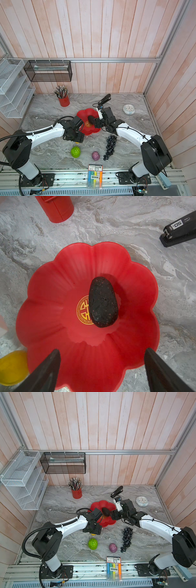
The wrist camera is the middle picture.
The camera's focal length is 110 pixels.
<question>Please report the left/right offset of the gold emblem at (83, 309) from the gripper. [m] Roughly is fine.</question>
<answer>0.04 left</answer>
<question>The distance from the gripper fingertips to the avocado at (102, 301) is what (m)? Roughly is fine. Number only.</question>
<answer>0.09</answer>
